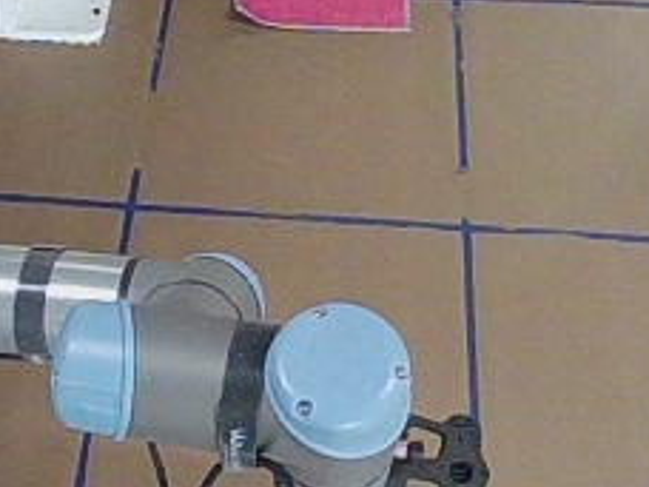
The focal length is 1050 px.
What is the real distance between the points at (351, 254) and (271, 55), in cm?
33.5
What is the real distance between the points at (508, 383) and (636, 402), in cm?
13.4
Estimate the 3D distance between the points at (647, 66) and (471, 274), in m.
0.430
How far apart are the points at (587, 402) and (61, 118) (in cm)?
72.0
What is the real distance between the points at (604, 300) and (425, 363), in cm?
22.5
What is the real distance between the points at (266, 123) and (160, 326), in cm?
78.4
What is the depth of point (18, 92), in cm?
135.6
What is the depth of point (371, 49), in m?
1.399
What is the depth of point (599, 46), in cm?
140.9
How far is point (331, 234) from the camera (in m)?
1.231
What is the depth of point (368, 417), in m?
0.525
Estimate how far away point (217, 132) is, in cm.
131.9
